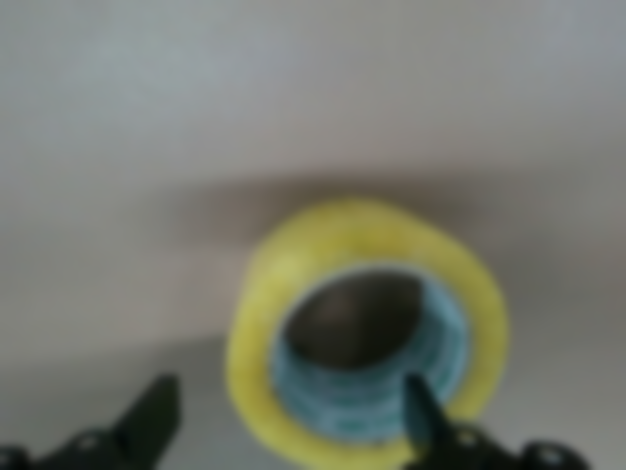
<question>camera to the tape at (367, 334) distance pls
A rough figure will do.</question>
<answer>19 centimetres.</answer>
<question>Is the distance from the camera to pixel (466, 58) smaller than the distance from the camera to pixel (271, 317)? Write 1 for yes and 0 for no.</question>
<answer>0</answer>
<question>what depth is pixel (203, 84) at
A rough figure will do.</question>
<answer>15 centimetres.</answer>
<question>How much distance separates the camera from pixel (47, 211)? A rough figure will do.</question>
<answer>15 centimetres.</answer>
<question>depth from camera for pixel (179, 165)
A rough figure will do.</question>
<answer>15 centimetres.</answer>
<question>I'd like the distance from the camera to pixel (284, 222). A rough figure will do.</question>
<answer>16 centimetres.</answer>
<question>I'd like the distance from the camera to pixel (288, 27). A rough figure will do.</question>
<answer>14 centimetres.</answer>
